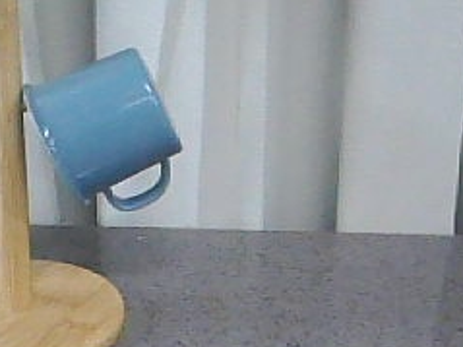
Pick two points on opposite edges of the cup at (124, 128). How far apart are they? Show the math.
Actual span ≈ 6.5 cm
Edges: (55, 160), (164, 110)
Span in pixels = sqrt((164 - 55)^2 + (160 - 110)^2) = 120 px
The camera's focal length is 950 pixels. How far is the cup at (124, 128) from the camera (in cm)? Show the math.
Depth = focal length * actual span / span in pixels = 950 * 6.5 / 120 = 51.5 cm
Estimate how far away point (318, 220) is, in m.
0.77
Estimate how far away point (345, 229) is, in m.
0.76
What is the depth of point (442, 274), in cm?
70.0
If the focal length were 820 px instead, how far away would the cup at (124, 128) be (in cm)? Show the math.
Depth = focal length * actual span / span in pixels = 820 * 6.5 / 120 = 44.4 cm
